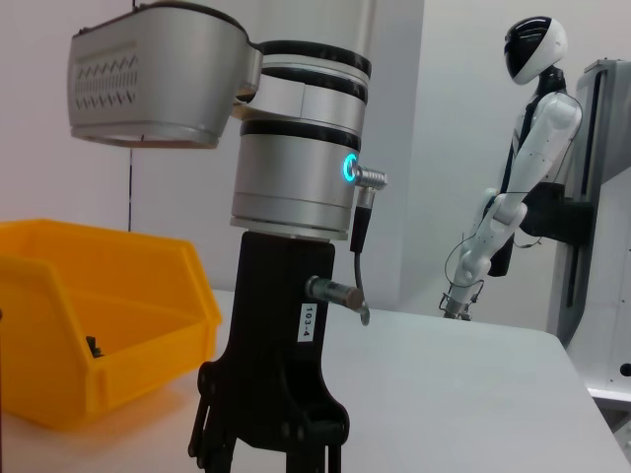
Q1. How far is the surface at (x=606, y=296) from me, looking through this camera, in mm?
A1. 1832 millimeters

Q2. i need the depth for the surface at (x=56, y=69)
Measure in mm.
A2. 692 millimeters

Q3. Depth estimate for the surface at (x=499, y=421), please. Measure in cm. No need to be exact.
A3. 48 centimeters

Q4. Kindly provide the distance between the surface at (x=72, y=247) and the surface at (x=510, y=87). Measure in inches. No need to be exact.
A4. 82 inches

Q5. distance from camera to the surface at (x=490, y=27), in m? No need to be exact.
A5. 2.27 meters

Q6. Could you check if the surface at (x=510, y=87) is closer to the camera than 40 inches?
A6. No

